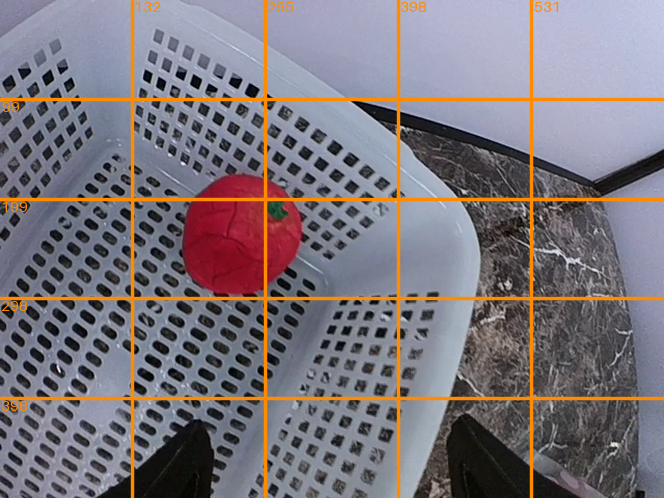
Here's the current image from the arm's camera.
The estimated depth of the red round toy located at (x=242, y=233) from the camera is 16 cm.
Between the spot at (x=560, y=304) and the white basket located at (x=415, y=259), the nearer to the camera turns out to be the white basket located at (x=415, y=259).
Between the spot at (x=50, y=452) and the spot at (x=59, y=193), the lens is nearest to the spot at (x=50, y=452).
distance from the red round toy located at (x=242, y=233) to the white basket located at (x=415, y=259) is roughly 10 cm
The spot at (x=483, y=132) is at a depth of 41 cm.
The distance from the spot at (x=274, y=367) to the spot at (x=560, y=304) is 38 cm.
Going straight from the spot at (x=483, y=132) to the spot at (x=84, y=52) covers 43 cm.
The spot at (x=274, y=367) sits 22 cm from the camera.
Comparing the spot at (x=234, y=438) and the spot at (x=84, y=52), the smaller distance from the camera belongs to the spot at (x=84, y=52).
